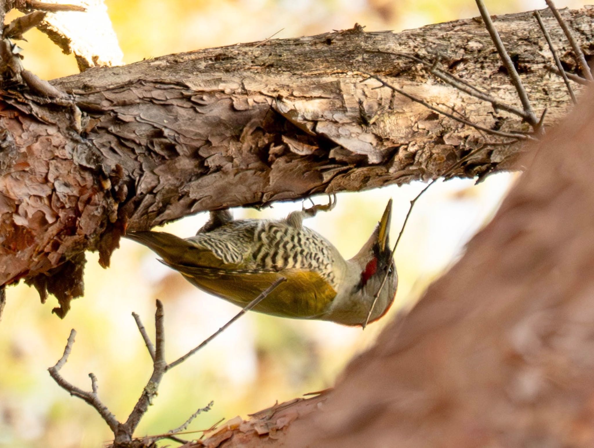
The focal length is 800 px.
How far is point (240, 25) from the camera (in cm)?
102.7
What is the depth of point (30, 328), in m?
0.945
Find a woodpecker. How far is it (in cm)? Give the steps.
Position in the image: (287, 257)
Edge pixels: (125, 235), (396, 283)
Span in the image = √((396 - 125)² + (283 - 235)²) = 275 px
Physical span ≈ 25.4 cm
Distance = focal length · physical span / span in the image = 800 · 25.4 / 275 = 73.9 cm
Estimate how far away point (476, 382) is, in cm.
32.4
